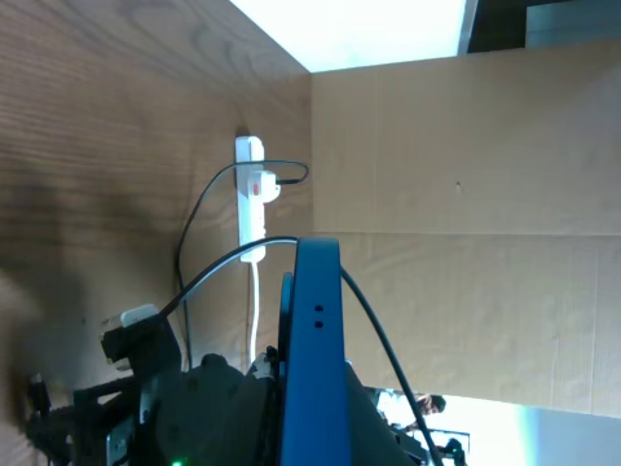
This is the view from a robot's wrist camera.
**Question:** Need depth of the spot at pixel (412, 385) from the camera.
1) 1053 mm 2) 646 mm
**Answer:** 1

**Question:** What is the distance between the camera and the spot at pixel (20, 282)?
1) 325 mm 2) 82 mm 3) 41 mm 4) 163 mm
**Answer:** 1

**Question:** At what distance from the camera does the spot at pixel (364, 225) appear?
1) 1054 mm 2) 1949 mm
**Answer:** 1

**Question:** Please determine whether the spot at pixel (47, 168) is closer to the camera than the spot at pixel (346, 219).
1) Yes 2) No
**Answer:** 1

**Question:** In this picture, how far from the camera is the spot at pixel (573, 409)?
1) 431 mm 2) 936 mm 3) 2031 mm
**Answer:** 2

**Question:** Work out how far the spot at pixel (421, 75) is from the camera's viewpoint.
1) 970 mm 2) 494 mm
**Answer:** 1

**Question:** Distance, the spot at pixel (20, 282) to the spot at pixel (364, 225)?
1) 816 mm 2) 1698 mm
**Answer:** 1

